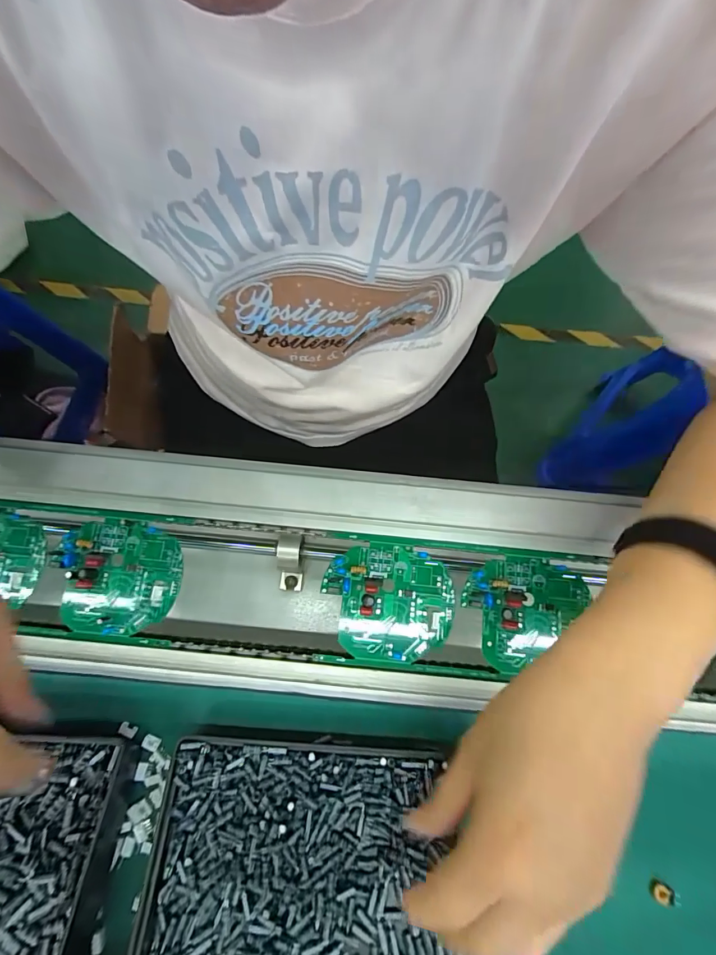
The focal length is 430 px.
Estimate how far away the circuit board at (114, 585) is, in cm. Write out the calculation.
Edges: (59, 565), (183, 565)
Actual size: about 9.3 cm
Size in the image = 183 - 59 = 124 px
Distance from the camera = focal length * actual size / size in the image = 430 * 9.3 / 124 = 32.3 cm
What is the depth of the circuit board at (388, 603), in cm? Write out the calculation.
Edges: (321, 591), (454, 591)
Actual size: about 9.9 cm
Size in the image = 454 - 321 = 133 px
Distance from the camera = focal length * actual size / size in the image = 430 * 9.9 / 133 = 32.0 cm
